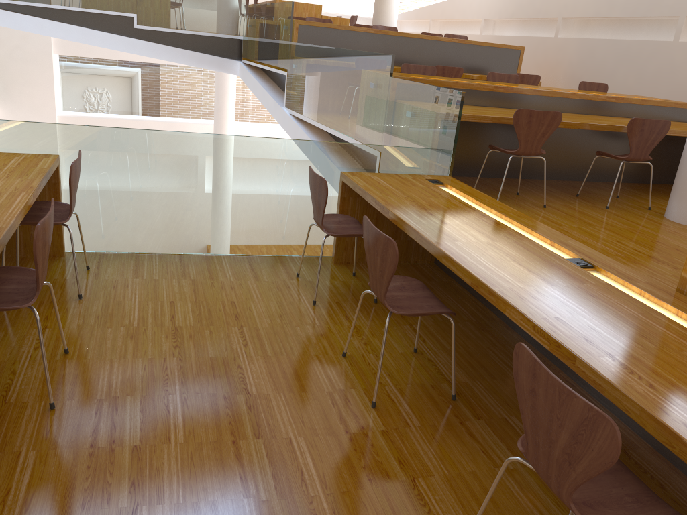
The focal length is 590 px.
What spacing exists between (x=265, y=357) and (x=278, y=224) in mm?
1347

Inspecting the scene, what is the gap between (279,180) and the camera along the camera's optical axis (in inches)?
147

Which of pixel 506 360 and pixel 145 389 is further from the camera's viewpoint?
pixel 506 360

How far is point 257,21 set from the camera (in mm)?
8494

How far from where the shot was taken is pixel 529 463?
1567 millimetres

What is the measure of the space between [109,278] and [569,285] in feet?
7.91

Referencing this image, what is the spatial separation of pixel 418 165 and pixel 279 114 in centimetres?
400

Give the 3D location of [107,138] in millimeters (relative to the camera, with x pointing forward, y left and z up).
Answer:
(3437, 1366, 688)

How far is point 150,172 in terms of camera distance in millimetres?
3557

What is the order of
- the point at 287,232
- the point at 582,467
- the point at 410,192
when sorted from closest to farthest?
the point at 582,467 → the point at 410,192 → the point at 287,232

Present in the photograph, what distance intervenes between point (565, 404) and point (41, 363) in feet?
6.79

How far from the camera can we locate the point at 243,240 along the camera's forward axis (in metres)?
3.83

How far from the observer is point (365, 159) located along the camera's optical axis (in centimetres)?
382

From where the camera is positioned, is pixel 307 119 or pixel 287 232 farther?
pixel 307 119

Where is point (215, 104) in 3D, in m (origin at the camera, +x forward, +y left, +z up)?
(12.19, 2.62, 3.14)

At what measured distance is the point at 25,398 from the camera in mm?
2211

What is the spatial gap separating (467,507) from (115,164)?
2.71m

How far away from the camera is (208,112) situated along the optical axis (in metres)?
14.1

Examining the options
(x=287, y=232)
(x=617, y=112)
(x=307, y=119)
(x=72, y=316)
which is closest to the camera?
(x=72, y=316)

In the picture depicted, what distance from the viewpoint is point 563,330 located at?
1811 mm

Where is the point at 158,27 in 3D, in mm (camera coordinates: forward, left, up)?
(8960, 2783, 3460)

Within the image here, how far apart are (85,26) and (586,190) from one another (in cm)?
761

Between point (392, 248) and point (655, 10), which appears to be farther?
point (655, 10)
